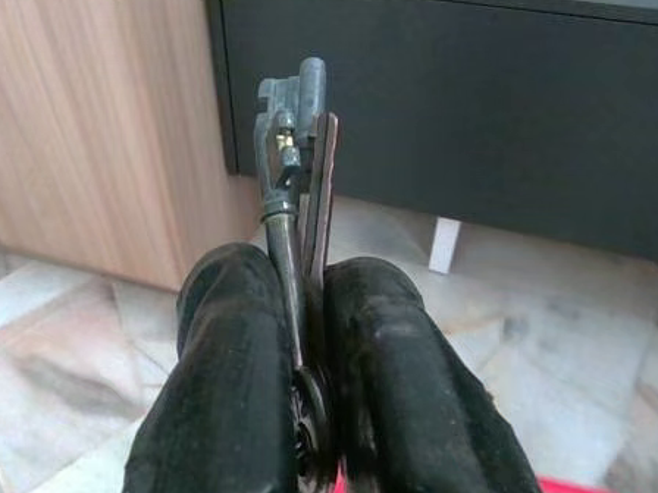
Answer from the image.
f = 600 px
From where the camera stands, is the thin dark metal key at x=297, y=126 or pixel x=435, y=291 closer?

The thin dark metal key at x=297, y=126

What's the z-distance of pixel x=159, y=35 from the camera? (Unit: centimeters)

Approximately 71.8 cm

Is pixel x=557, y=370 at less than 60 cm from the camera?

Nope

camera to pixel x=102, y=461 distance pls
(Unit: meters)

Approximately 0.874 m

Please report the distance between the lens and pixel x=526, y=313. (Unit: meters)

Approximately 1.092 m

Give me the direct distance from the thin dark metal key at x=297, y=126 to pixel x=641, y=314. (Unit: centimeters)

Approximately 113.6 cm

